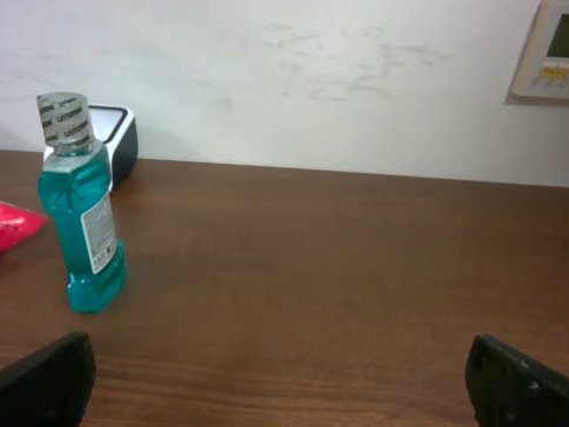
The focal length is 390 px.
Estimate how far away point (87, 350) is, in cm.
9.2
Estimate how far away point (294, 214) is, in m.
0.503
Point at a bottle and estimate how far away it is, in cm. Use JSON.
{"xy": [75, 177], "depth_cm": 27.2}
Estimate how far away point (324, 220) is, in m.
0.495
